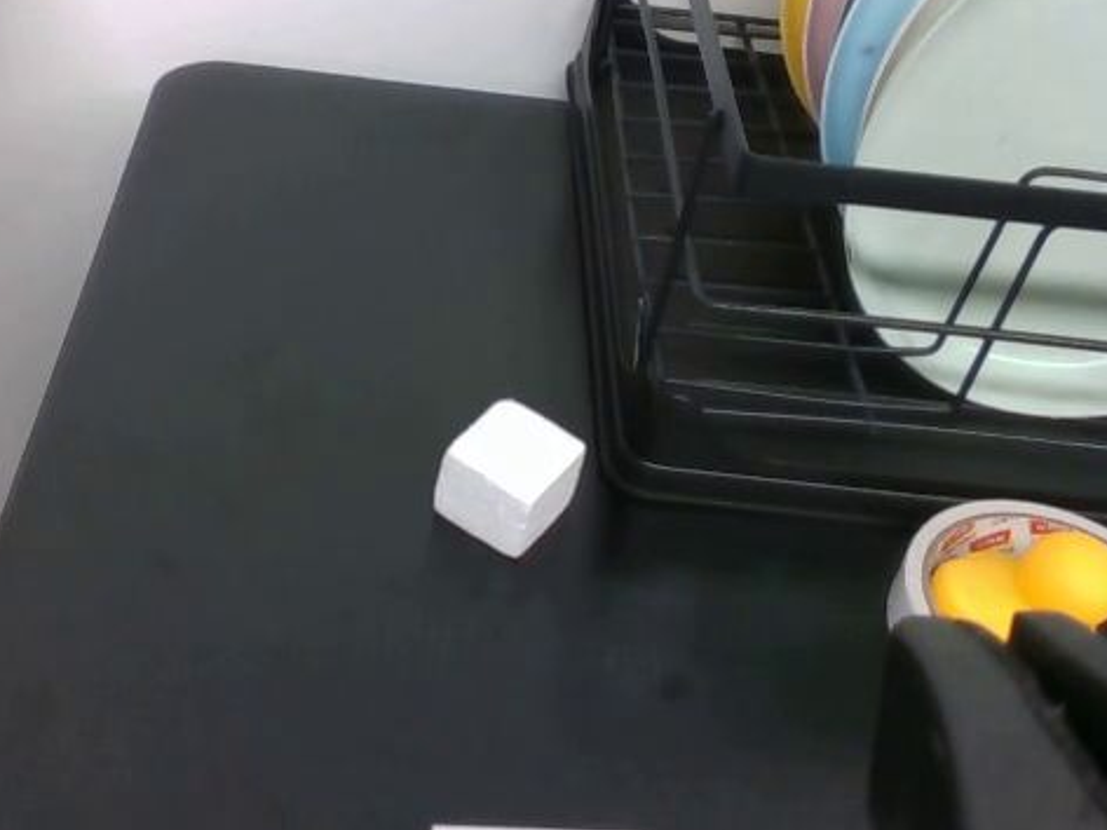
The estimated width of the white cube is 45 millimetres.
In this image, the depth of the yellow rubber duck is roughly 438 millimetres.
